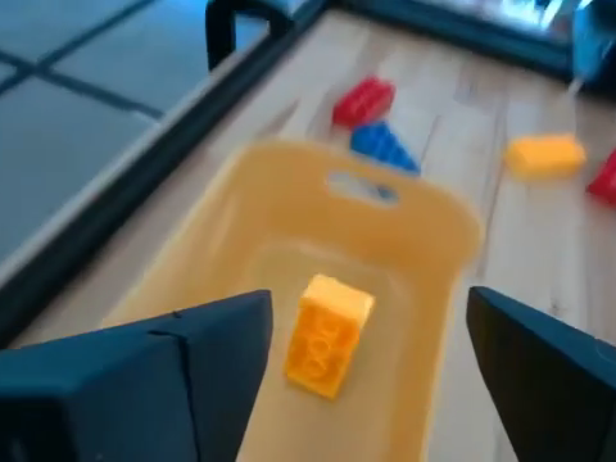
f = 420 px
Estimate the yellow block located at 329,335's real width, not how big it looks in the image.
Somewhere near 33 millimeters.

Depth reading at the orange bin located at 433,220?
Roughly 237 millimeters.

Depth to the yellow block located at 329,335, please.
Estimated at 208 millimeters.

